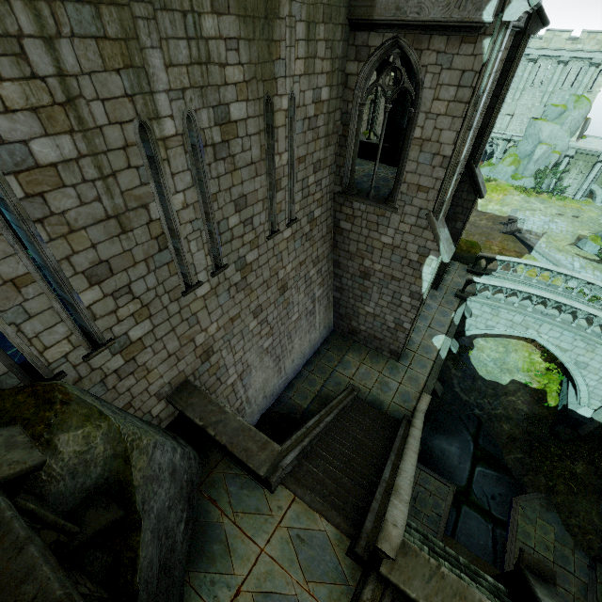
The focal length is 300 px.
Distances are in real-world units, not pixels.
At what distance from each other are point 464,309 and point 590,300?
6.92 meters

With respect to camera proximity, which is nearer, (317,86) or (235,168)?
(235,168)

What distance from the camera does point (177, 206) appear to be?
6059 millimetres

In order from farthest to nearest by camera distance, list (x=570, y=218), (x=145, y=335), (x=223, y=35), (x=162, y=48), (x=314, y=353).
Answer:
(x=570, y=218) > (x=314, y=353) > (x=145, y=335) > (x=223, y=35) > (x=162, y=48)

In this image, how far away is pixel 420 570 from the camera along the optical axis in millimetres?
5363

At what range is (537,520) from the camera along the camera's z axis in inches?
599

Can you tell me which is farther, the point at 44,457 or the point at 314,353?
the point at 314,353

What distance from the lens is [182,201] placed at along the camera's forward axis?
6.13m

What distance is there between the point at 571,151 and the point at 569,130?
2694 millimetres

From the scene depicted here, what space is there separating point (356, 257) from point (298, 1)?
26.4 ft

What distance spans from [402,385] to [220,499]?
30.8ft

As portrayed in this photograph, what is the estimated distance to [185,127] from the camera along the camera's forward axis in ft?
18.1

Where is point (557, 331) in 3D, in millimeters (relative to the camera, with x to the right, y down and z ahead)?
(13798, 1646, 16203)

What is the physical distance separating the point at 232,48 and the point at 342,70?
459cm

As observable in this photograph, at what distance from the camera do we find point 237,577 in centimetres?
587

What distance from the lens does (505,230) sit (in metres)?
35.2

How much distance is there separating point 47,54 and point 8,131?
1059 millimetres

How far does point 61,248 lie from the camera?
15.3 feet

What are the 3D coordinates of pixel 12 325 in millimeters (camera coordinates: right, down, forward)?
(-4329, 374, 4520)

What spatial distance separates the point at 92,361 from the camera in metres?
5.84

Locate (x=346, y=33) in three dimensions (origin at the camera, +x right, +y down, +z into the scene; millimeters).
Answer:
(1267, -7432, 8359)

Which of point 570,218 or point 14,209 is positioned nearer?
point 14,209

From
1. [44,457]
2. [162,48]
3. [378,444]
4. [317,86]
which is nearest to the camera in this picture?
[44,457]
